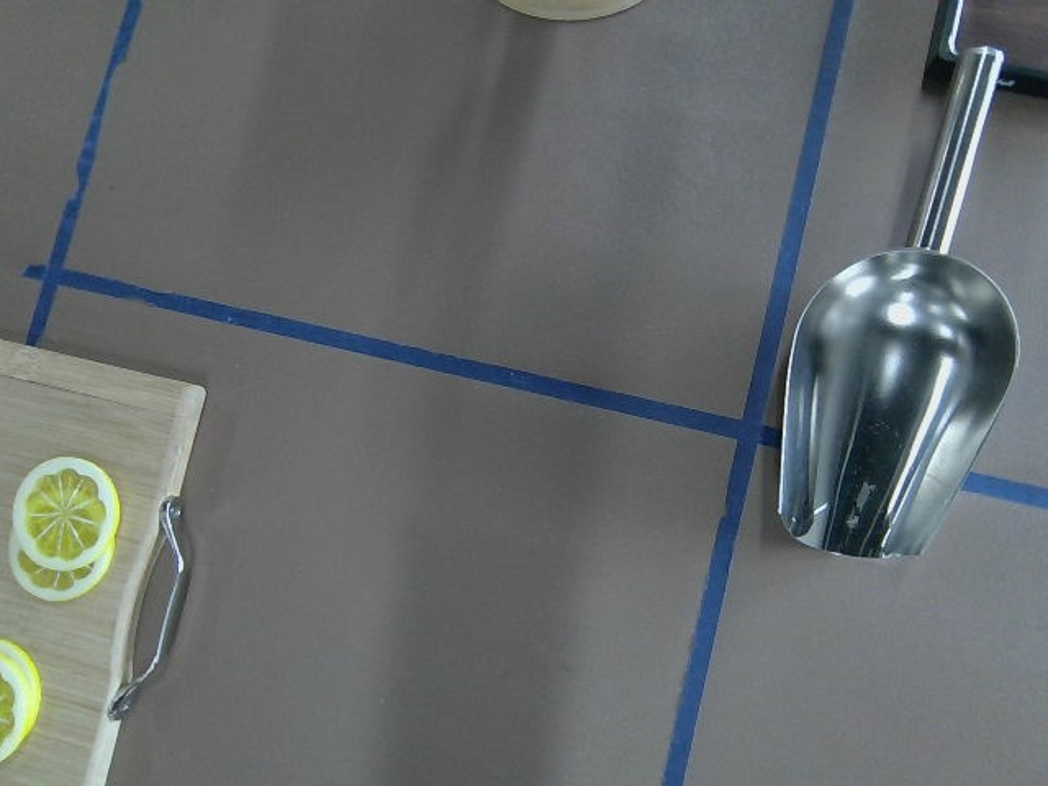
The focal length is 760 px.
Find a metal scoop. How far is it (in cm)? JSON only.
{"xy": [891, 402], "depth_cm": 35.1}
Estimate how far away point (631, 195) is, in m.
0.407
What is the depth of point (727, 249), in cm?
39.8
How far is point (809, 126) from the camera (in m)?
0.401
